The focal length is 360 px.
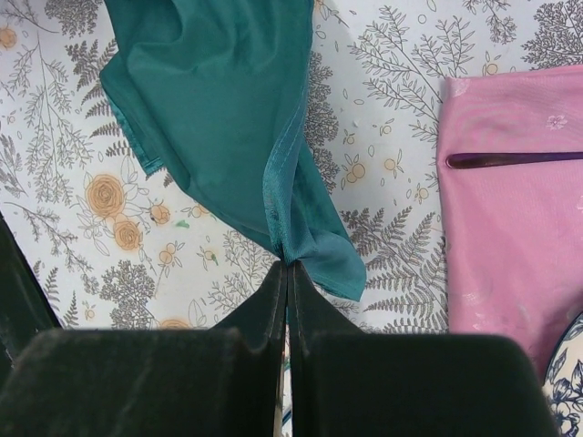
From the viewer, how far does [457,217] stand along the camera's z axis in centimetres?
26.3

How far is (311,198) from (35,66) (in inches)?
11.28

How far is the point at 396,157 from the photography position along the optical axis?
0.274 m

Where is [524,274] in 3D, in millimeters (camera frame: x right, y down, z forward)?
(170, 38, 259)

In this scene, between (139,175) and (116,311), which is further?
(116,311)

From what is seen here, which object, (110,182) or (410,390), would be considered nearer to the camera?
(410,390)

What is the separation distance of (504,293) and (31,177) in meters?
0.426

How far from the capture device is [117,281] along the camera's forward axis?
1.096 ft

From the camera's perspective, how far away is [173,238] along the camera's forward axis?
1.042 feet

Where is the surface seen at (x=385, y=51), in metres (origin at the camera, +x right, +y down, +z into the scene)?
(0.070, -0.128, 0.267)

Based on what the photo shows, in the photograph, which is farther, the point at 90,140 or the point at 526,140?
the point at 90,140

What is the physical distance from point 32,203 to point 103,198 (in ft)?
0.262

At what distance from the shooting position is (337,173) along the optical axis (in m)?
0.284

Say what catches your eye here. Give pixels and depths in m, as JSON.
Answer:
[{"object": "napkin", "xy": [229, 100], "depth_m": 0.280}, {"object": "purple utensil", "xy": [510, 160], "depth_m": 0.255}]

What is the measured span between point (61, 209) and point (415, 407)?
1.263ft

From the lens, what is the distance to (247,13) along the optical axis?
267 mm

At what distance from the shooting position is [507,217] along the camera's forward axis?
0.259m

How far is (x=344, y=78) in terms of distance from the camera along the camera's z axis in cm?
27.4
